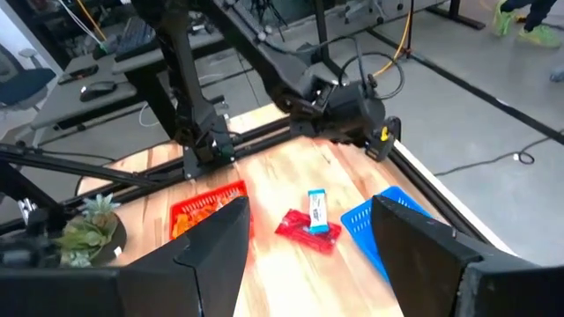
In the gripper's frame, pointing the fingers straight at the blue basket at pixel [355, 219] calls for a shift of 101 mm to the right and 208 mm down.
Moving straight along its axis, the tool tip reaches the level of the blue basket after 318 mm.
